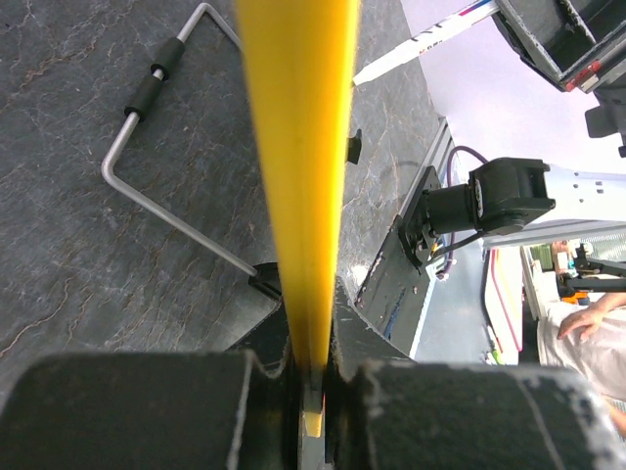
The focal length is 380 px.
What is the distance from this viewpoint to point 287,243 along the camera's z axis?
0.177 feet

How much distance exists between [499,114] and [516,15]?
59.1 centimetres

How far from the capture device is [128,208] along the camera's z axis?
0.188 metres

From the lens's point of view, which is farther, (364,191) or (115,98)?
(364,191)

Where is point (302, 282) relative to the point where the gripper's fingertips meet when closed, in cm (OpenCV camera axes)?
(0.0, -1.2, -8.9)

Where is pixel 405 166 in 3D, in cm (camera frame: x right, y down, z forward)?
(11.9, -9.5, 53.0)

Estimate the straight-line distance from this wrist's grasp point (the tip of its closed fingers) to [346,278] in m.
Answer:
0.205

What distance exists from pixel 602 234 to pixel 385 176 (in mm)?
527

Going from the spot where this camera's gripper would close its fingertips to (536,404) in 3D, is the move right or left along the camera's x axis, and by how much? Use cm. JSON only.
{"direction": "right", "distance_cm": 2.0}

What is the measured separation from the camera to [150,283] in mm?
191

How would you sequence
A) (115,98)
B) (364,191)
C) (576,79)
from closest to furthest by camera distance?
(115,98) → (576,79) → (364,191)

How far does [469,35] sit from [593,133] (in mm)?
413

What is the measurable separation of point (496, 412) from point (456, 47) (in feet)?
2.480

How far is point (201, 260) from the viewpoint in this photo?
0.722 ft

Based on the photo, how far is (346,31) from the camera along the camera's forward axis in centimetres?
3.6

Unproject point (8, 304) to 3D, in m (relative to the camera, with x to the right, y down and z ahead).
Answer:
(-0.117, 0.026, 0.142)

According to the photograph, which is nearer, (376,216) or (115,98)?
(115,98)

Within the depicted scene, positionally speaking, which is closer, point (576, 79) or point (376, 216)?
point (576, 79)

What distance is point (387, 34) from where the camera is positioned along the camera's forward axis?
1.825ft

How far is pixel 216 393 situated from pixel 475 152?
827 mm

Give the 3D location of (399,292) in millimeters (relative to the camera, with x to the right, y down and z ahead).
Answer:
(92, 64, 437)

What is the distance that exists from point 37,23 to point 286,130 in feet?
0.626

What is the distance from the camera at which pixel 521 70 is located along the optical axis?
660 millimetres

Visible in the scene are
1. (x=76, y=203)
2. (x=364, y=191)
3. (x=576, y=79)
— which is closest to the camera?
(x=76, y=203)

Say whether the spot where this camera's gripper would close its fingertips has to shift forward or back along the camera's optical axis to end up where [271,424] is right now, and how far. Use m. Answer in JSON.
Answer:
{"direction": "back", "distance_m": 0.098}

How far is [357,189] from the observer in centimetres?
39.8

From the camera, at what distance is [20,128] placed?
0.154 meters
